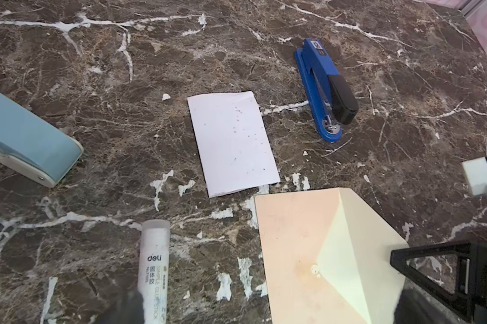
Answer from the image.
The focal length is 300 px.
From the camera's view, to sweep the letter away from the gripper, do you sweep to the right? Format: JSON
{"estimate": "no"}
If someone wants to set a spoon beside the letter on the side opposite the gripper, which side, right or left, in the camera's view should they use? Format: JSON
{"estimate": "left"}
